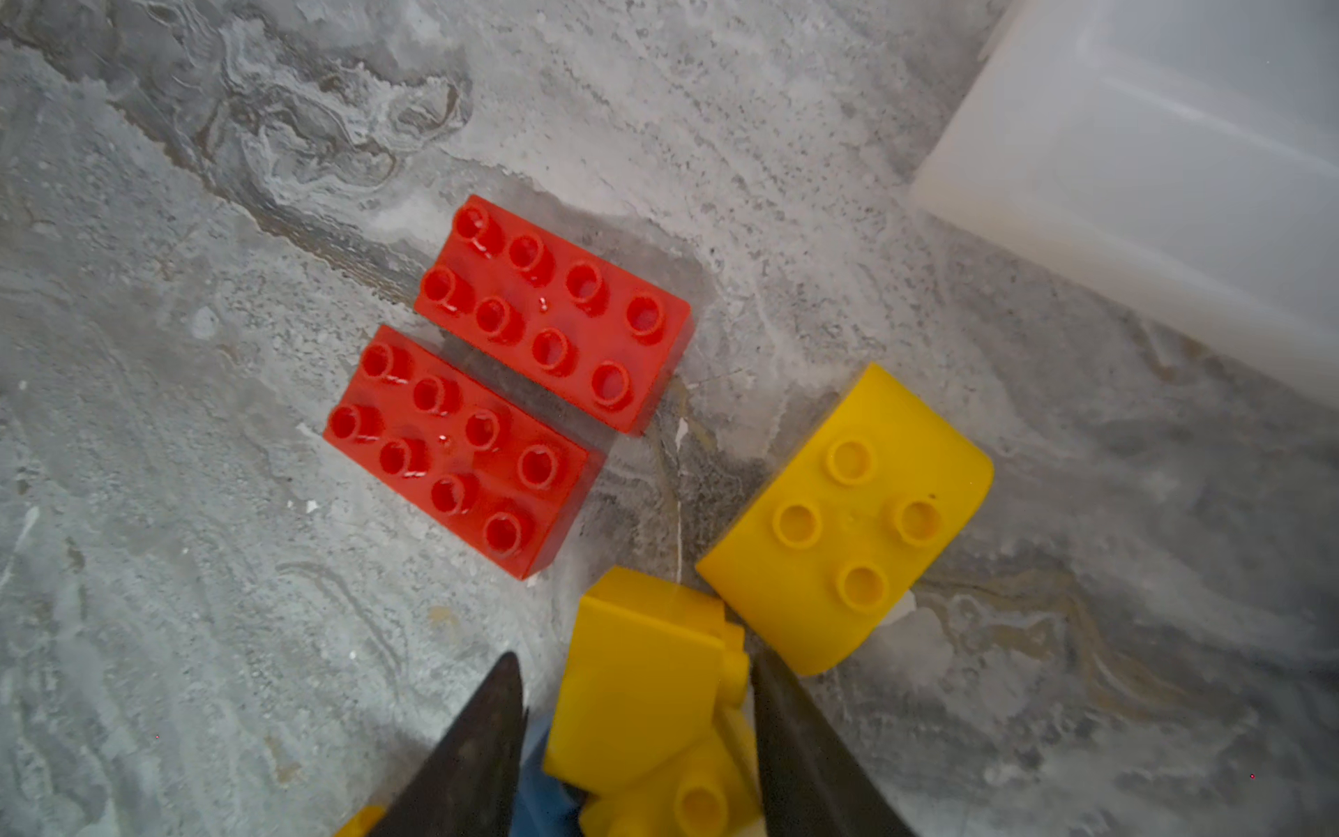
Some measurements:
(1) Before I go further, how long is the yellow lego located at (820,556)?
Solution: 58 millimetres
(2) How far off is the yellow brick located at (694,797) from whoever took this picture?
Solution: 84 millimetres
